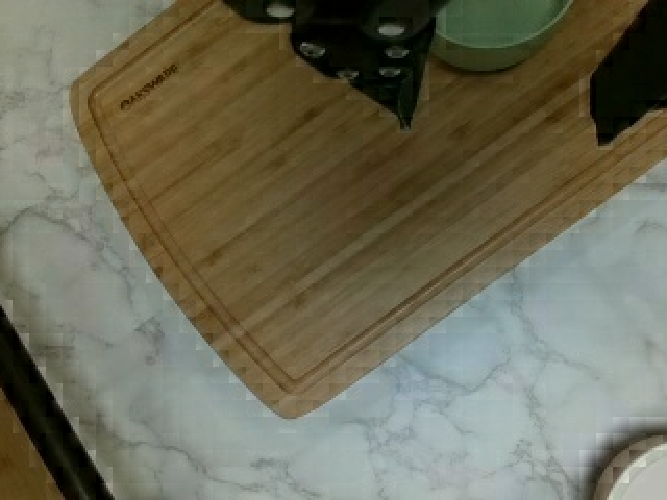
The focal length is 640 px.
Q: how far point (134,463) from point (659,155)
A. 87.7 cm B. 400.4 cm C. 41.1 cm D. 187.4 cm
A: C
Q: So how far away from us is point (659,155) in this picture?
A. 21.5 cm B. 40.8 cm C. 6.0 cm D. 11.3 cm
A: B
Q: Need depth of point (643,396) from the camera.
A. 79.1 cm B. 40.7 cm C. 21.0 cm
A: B
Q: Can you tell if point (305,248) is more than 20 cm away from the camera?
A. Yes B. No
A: A
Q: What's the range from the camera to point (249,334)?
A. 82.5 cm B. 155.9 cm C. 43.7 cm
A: C
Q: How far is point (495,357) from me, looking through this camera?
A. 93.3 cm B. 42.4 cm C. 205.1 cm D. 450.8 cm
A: B
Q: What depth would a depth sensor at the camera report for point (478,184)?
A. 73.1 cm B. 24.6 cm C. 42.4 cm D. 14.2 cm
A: C
